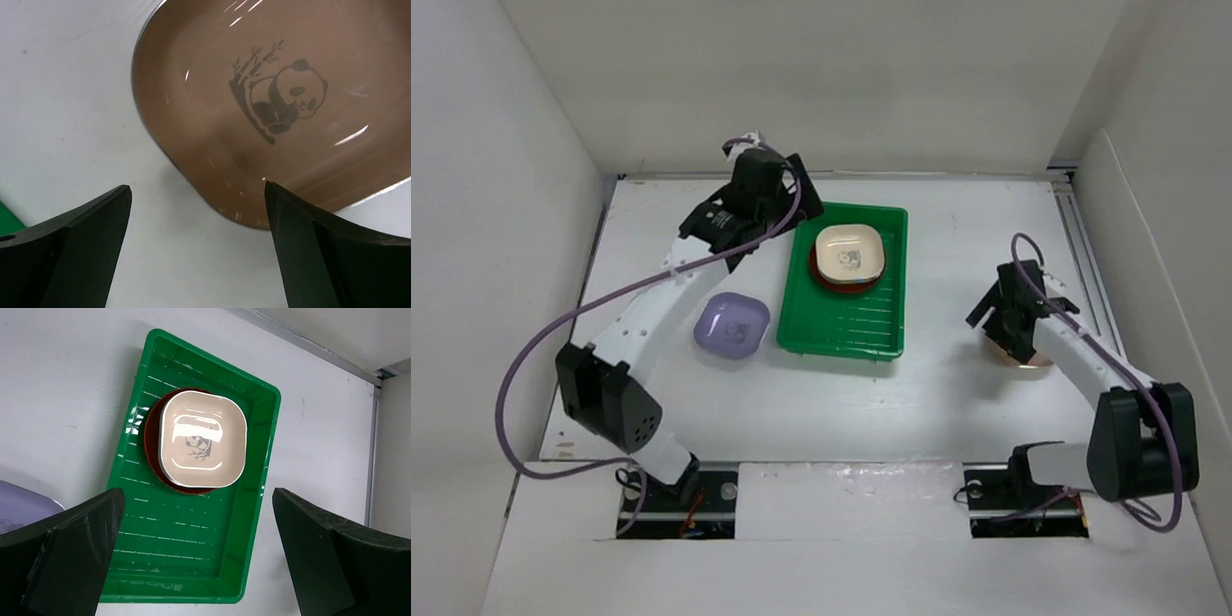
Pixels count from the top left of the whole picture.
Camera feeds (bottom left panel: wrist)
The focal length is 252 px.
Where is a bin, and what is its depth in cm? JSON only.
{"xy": [254, 518], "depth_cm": 41.8}
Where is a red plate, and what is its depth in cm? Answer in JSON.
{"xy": [151, 446], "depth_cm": 38.2}
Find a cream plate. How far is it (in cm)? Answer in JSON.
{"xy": [203, 439], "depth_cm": 41.1}
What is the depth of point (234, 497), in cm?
46.3
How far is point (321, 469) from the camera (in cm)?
57.9
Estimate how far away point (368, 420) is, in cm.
67.0
